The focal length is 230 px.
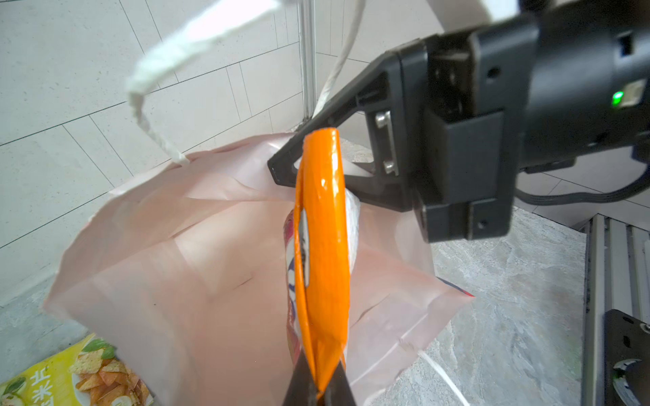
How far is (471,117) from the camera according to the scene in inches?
2.91

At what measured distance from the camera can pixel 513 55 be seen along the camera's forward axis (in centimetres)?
6.4

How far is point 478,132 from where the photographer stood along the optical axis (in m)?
0.07

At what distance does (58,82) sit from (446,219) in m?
0.54

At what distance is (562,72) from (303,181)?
86mm

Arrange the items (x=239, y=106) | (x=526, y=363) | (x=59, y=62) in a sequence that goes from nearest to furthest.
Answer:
(x=526, y=363)
(x=59, y=62)
(x=239, y=106)

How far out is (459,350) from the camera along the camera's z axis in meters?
0.30

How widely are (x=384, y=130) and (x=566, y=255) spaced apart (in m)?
0.50

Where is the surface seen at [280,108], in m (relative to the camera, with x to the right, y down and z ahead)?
(-0.104, -0.304, 0.687)

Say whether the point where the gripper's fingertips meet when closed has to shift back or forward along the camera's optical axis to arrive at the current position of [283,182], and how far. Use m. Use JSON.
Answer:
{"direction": "forward", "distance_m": 0.066}

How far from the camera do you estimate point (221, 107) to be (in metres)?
0.55

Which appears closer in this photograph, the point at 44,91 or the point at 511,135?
the point at 511,135

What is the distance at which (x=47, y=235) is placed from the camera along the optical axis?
0.40 metres

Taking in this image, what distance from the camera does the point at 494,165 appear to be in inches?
3.12

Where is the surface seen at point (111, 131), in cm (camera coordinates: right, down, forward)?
(-36.8, -14.3, 41.0)

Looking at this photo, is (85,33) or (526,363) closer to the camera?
(526,363)

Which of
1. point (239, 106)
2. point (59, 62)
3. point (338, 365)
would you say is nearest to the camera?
point (338, 365)

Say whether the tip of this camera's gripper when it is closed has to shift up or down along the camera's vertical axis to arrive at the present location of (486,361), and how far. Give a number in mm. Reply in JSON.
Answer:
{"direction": "down", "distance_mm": 128}

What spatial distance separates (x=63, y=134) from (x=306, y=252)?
51.6 centimetres

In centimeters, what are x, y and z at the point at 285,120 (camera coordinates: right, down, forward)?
(-9.2, -28.5, 72.6)

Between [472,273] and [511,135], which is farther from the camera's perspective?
[472,273]

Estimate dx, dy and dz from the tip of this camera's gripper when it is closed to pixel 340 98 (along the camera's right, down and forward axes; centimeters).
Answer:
(1.4, -10.6, 2.1)

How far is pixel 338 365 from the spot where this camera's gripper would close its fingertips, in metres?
0.03

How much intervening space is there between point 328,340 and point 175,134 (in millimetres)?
562

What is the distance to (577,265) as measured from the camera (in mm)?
375

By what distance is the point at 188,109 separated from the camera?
1.622ft

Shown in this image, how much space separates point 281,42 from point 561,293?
0.76 metres
